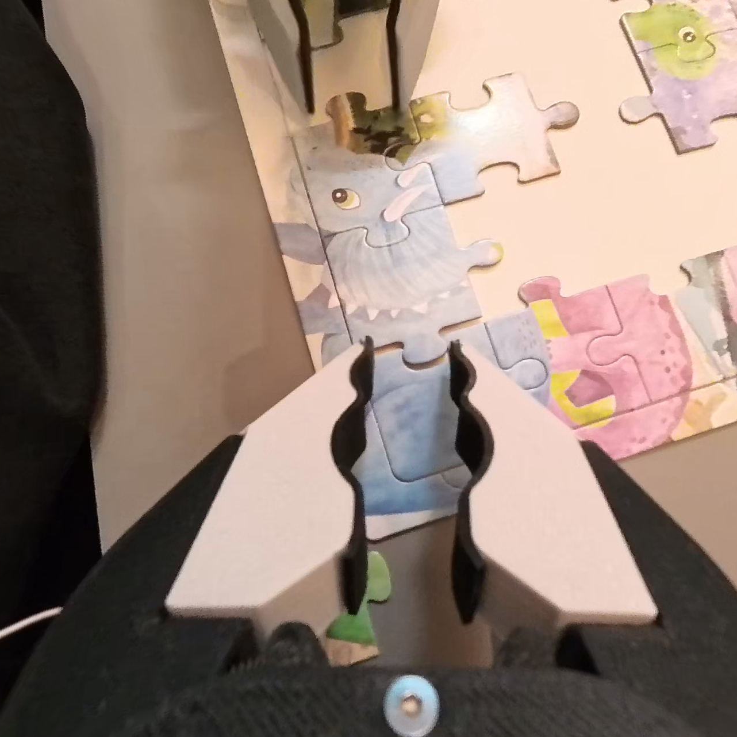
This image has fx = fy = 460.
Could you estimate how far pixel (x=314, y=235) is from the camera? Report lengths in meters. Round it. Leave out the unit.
0.18

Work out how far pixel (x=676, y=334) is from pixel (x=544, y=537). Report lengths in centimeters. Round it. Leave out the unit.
13

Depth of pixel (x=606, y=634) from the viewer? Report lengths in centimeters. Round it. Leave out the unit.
6

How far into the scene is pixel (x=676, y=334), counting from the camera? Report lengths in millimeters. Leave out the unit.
158

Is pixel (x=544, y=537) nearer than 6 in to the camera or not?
Yes

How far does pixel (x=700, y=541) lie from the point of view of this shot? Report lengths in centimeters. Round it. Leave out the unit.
14

